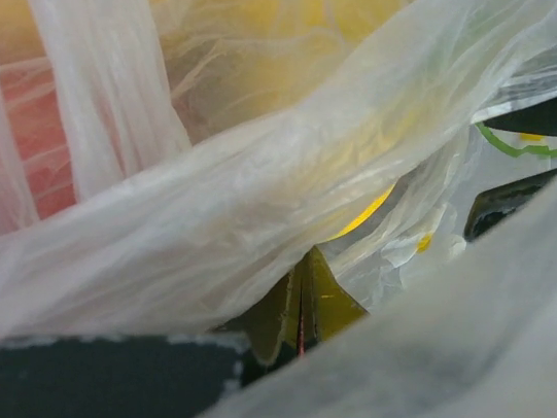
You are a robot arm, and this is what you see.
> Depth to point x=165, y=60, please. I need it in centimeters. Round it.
about 16 cm
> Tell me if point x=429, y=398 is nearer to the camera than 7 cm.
yes
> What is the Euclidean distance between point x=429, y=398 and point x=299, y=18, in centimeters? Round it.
about 17 cm
